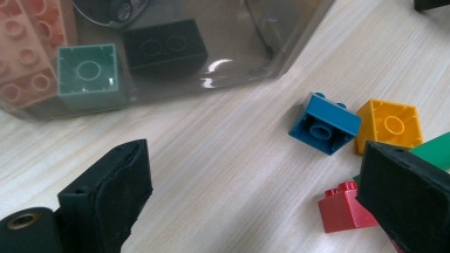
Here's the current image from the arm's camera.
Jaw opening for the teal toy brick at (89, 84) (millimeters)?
~33 millimeters

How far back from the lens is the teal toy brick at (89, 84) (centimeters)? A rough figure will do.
~14 centimeters

